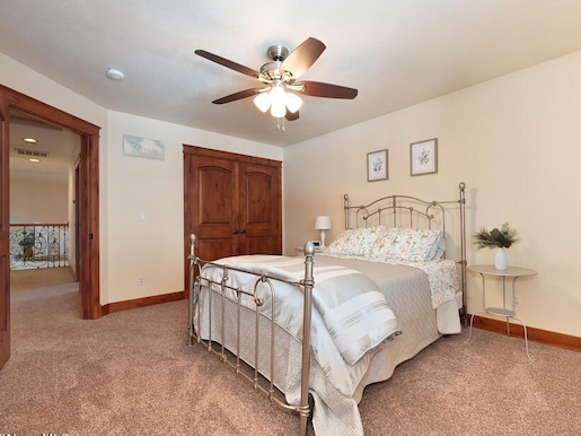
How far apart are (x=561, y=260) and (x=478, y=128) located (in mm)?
1451

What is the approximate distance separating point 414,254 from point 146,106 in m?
3.48

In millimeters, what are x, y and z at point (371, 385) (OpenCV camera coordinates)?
(551, 1126, 1950)

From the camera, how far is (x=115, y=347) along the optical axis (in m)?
2.71

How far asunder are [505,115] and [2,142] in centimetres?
429

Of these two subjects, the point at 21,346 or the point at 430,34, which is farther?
the point at 21,346

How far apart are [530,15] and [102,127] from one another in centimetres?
425

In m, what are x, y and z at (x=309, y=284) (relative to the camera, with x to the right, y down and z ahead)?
(0.10, 0.32, 1.43)

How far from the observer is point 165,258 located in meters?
4.23

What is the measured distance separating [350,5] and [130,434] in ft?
9.03

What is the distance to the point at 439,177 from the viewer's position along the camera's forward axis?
327 cm

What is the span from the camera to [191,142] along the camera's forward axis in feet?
14.6

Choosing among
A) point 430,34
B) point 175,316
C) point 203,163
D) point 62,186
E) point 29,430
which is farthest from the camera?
point 62,186

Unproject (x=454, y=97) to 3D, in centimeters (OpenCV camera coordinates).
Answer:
(178, -130, 311)

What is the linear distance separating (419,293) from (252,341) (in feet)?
4.46

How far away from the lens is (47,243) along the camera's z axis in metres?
8.41

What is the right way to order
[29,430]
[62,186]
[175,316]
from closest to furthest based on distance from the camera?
[29,430] < [175,316] < [62,186]

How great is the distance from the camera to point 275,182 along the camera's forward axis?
5401 millimetres

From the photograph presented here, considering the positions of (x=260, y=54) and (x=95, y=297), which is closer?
(x=260, y=54)

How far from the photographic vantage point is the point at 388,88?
9.98ft

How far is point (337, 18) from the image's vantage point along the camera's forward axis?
1995 mm

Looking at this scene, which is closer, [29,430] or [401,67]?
[29,430]

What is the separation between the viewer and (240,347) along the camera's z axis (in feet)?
7.30
